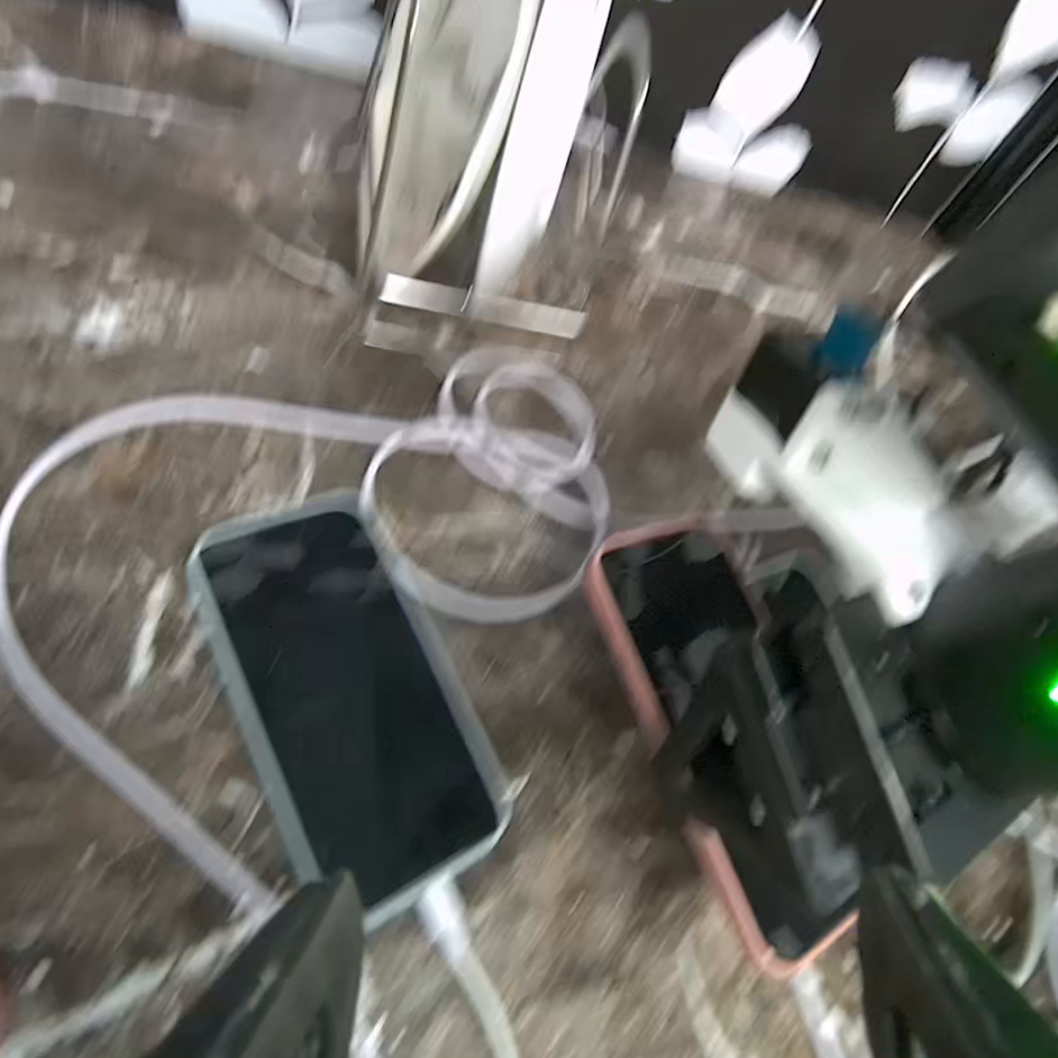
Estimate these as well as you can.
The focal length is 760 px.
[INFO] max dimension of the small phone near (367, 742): 14.8 cm.
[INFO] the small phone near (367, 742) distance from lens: 28.1 cm.
